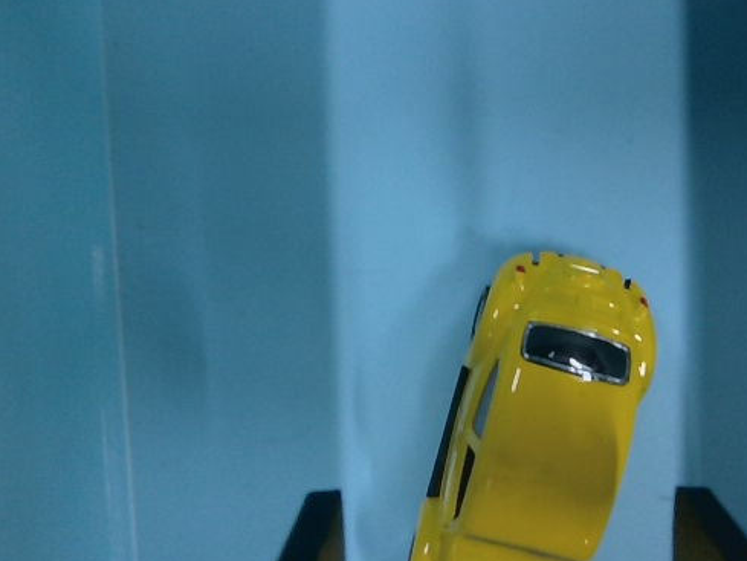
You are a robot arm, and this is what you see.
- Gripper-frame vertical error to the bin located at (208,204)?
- 7.2cm up
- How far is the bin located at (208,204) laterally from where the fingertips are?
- 7.9cm left
